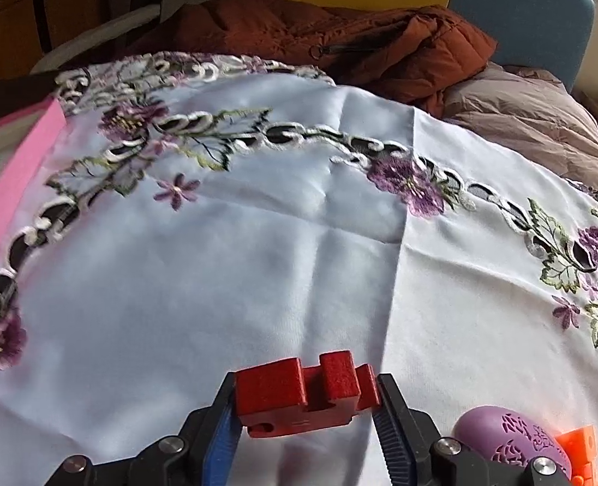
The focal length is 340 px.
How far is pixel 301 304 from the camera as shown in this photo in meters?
0.16

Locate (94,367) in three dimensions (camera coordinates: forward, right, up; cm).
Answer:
(12.2, -9.2, -5.1)

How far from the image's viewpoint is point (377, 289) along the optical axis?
16.7cm

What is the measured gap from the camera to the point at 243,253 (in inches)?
6.73

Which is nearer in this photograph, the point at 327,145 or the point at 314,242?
the point at 314,242

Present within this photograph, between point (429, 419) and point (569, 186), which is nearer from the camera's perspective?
point (429, 419)

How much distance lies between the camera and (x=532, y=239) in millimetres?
214

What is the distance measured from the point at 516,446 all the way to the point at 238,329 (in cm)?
13.4

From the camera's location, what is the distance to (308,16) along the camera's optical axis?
57.6 centimetres

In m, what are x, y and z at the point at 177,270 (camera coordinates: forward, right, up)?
(0.159, -0.061, -0.013)

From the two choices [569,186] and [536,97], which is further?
[536,97]

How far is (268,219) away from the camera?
0.19 meters

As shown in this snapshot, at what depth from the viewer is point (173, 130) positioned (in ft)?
0.78

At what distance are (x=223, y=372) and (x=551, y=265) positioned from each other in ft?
0.77

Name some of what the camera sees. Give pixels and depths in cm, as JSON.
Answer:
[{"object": "embroidered cloth", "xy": [311, 239], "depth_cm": 18.3}, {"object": "purple egg", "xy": [513, 436], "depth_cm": 10.0}, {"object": "red block", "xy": [305, 397], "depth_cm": 8.8}]

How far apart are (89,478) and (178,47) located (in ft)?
2.12

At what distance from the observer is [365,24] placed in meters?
0.50
